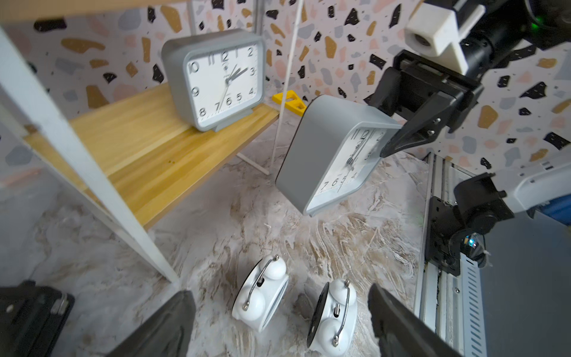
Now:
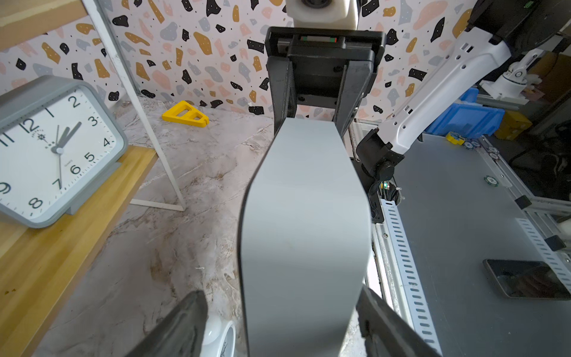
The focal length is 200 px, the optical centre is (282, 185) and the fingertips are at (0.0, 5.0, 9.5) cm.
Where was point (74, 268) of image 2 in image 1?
[207, 169]
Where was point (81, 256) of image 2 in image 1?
[212, 163]
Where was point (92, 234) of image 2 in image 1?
[224, 150]
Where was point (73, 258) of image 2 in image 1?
[208, 161]
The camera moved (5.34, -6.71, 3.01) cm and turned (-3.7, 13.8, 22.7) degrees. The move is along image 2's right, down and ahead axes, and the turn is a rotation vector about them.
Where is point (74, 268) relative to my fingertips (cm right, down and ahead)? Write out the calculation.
Same point in image 1: (207, 169)
Lens distortion: small, but non-square pixels can throw off triangulation
Depth by eye ≈ 20.5 cm
Right of the camera ≈ -21.4 cm
Down from the camera ≈ 7.9 cm
From the fingertips = (right, down, depth) - fingertips = (-21.4, 7.9, 20.5) - (0.0, 5.0, 9.5) = (-21.4, 2.9, 11.0) cm
Between the fingers? no
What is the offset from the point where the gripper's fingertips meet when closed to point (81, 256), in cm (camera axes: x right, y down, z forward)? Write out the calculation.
Same point in image 1: (212, 163)
Lens distortion: small, but non-square pixels can throw off triangulation
Depth by eye ≈ 21.2 cm
Right of the camera ≈ -21.4 cm
Down from the camera ≈ 7.0 cm
From the fingertips = (right, down, depth) - fingertips = (-21.4, 7.0, 21.2) - (0.0, 5.0, 9.5) = (-21.4, 2.0, 11.7) cm
Between the fingers? no
